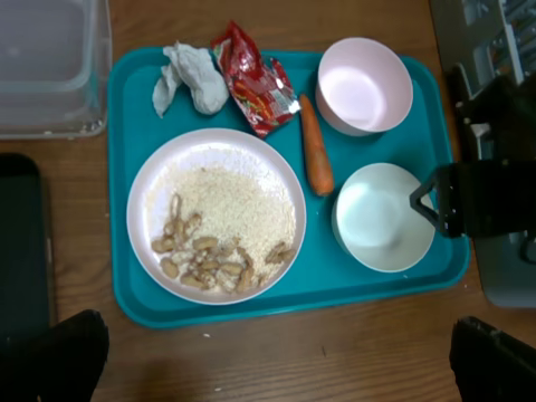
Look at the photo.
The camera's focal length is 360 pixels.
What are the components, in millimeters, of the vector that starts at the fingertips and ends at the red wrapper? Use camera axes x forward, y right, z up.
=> (330, -25, 173)
